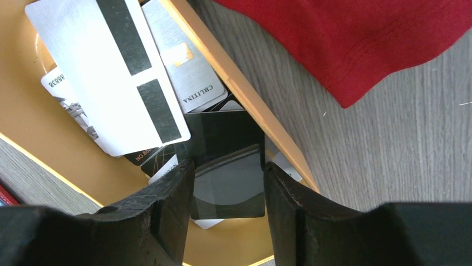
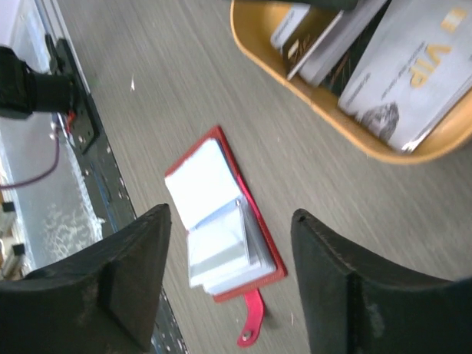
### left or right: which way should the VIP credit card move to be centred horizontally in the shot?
left

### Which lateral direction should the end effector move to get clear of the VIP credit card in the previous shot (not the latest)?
right

